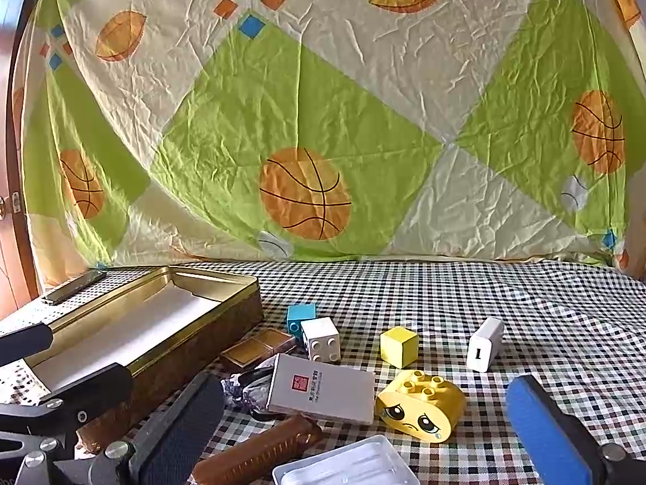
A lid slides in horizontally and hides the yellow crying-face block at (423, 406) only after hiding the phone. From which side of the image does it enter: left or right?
left
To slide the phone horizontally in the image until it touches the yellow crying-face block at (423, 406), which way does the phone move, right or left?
right
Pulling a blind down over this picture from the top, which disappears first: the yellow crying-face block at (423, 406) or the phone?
the phone
